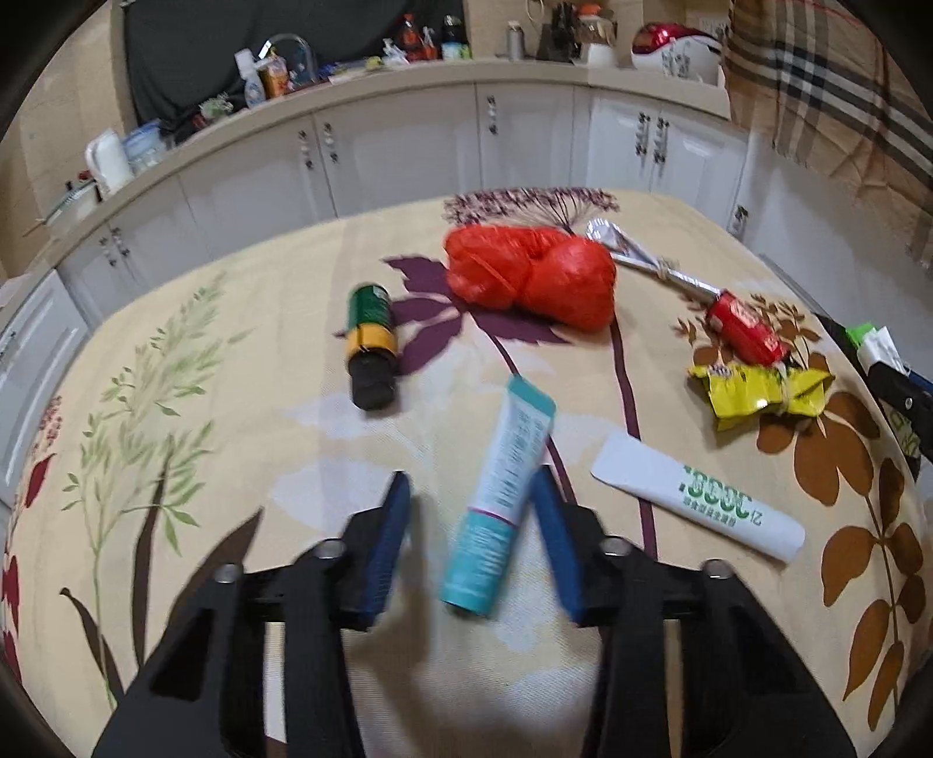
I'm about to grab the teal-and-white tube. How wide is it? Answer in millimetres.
18
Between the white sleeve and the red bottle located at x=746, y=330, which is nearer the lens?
white sleeve
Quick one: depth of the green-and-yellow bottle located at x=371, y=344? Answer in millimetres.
152
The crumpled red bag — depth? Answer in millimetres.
166
